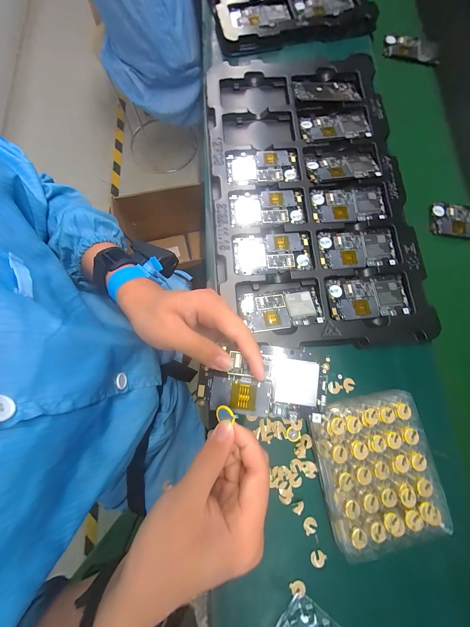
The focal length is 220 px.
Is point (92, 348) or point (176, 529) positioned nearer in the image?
point (176, 529)

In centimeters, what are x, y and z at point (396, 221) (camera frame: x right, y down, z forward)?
(27.5, -15.7, 37.9)

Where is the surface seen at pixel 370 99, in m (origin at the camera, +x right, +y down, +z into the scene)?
(0.256, -0.402, 0.418)

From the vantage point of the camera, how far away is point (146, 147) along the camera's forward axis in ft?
4.057

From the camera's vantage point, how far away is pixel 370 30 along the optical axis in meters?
0.483

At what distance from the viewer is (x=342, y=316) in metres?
0.341

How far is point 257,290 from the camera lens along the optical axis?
0.358 m

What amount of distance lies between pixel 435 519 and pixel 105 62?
57.53 inches

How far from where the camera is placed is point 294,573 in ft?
0.959

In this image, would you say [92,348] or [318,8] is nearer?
[92,348]

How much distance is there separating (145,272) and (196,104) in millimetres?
975

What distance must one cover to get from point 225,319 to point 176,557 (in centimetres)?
17.6

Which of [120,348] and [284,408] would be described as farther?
[120,348]

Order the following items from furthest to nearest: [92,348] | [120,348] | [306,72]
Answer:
[306,72] > [120,348] > [92,348]

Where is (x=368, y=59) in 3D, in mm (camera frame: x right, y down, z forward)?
(263, -498, 435)

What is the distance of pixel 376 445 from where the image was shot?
28.8cm

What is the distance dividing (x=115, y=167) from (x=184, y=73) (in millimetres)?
607

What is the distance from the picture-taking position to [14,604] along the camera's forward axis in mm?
170

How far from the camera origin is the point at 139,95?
82.8 centimetres

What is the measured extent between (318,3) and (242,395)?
2.696 feet

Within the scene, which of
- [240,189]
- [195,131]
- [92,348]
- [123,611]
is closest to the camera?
[123,611]

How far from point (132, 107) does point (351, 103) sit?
1.241 m

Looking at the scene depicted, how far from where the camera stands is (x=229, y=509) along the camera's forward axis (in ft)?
0.557
